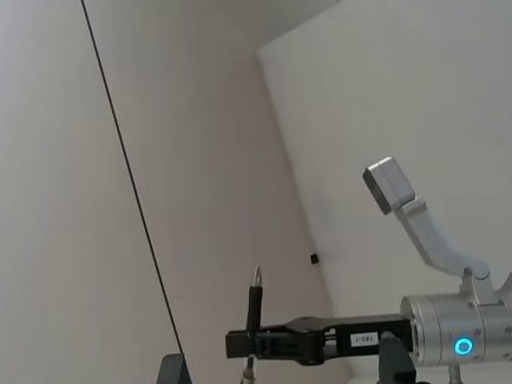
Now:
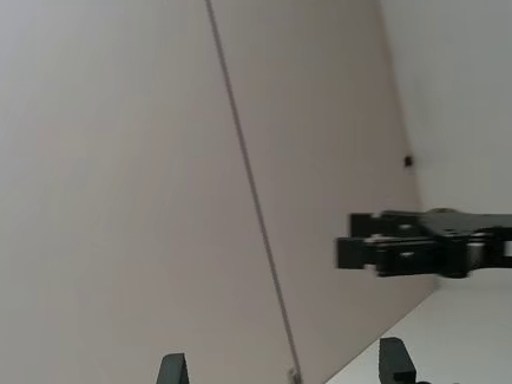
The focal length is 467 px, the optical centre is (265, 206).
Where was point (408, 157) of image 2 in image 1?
[314, 255]
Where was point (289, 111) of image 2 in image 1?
[198, 223]
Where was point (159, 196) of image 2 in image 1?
[73, 317]
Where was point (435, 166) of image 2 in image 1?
[339, 259]
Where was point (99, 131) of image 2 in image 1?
[11, 260]
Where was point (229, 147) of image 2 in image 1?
[142, 262]
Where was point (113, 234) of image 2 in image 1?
[25, 361]
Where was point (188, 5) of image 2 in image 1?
[98, 136]
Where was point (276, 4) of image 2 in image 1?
[181, 128]
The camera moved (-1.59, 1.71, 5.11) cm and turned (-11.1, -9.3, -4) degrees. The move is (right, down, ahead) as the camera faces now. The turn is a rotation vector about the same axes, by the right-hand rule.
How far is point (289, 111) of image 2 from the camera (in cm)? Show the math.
In image 1: (198, 223)
Lens distortion: small
Corrected for the turn = (198, 223) rotated by (11.1, 9.3, 4) degrees = (276, 130)
Parallax in y = 130 − 111 = 19 px
Pixels from centre = 130 − 206 = -76 px
Depth = (focal length × move down − pixels from centre × move ahead) ÷ parallax = (467 × 1.71 − (-76) × 5.11) ÷ 19 = (798.57 − (-388.36)) ÷ 19 = 1186.93 ÷ 19 = 62.5 cm
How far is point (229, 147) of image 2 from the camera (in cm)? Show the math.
In image 1: (142, 262)
Lens distortion: small
Corrected for the turn = (142, 262) rotated by (11.1, 9.3, 4) degrees = (220, 165)
Parallax in y = 165 − 147 = 18 px
Pixels from centre = 165 − 206 = -41 px
Depth = (focal length × move down − pixels from centre × move ahead) ÷ parallax = (467 × 1.71 − (-41) × 5.11) ÷ 18 = (798.57 − (-209.51)) ÷ 18 = 1008.08 ÷ 18 = 56.0 cm
